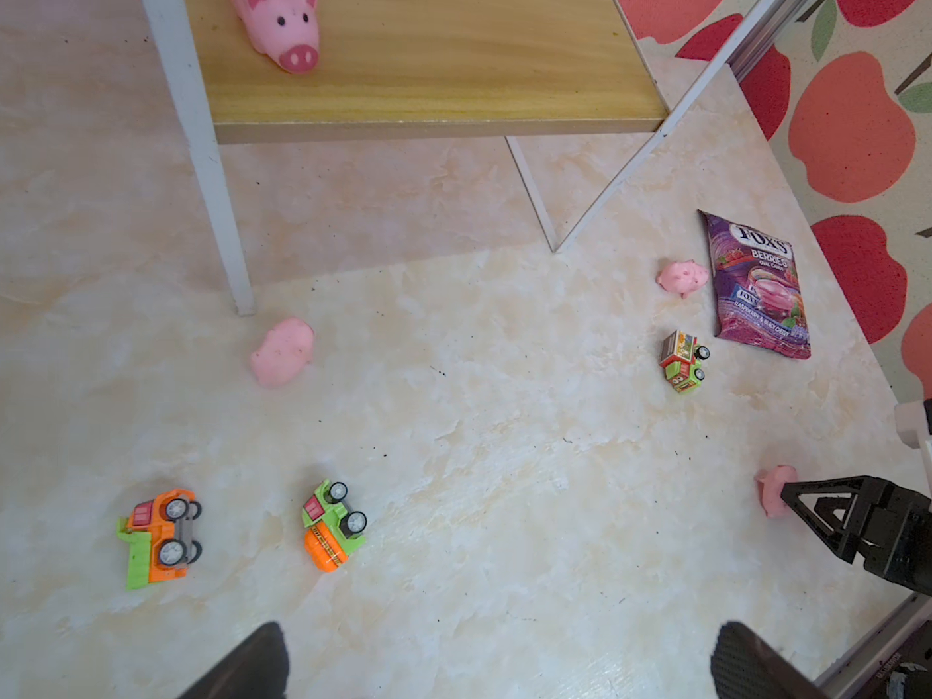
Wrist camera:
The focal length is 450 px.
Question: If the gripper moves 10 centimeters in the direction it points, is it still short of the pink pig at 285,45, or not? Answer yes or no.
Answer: yes

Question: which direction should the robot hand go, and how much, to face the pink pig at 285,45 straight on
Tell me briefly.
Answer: Roughly 9.4 centimeters to the left and 12.6 centimeters up.

